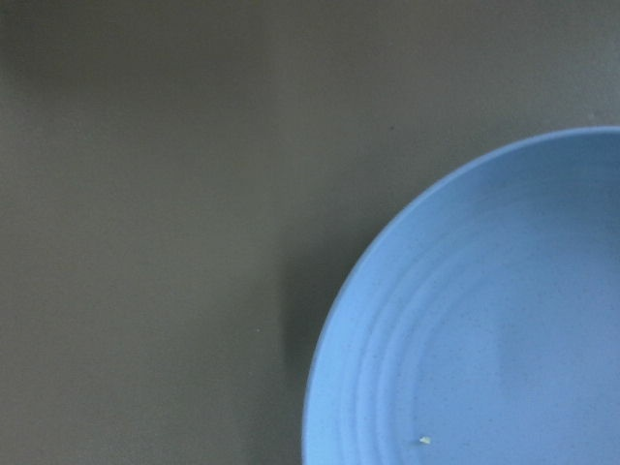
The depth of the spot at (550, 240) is 0.19 m.
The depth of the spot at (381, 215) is 0.20 m.
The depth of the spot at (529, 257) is 0.19 m.
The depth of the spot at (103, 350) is 0.20 m.
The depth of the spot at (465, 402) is 0.19 m.
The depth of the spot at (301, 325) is 0.19 m.
